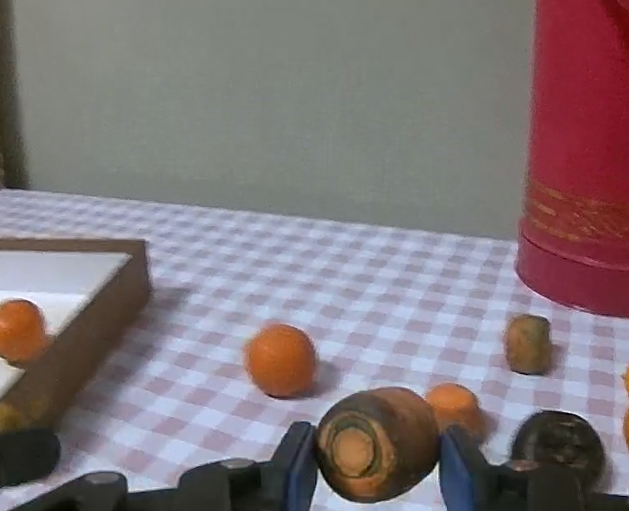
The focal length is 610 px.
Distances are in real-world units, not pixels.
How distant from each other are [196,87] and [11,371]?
0.41 m

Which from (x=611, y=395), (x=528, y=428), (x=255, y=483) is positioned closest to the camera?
(x=255, y=483)

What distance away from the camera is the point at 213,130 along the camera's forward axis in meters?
0.67

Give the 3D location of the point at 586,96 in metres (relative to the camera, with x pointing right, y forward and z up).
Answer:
(0.174, 0.365, 0.105)

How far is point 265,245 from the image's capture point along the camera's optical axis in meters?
0.54

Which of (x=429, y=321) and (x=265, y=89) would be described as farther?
(x=265, y=89)

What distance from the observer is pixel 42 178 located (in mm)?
825

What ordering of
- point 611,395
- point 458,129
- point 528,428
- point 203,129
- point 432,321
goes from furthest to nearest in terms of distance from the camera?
point 203,129
point 458,129
point 432,321
point 611,395
point 528,428

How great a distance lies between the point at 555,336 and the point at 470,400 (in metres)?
0.13

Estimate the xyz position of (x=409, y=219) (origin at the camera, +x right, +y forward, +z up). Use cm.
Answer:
(9.4, 60.9, 3.6)

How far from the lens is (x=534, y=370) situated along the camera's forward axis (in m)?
0.33

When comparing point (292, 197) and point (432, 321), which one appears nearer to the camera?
point (432, 321)

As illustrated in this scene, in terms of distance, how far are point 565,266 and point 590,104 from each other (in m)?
0.12

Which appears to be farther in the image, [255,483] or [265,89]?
[265,89]

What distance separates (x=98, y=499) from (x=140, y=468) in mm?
209

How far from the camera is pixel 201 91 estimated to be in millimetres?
665

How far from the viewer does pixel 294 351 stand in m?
0.32

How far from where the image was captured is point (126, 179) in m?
0.75

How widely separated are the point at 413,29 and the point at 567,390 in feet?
1.21

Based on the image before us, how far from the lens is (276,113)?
0.63 m

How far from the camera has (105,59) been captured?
709 millimetres

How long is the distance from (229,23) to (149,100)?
0.14 m

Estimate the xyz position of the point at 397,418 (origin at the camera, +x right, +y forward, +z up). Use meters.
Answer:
(0.018, 0.131, -0.036)
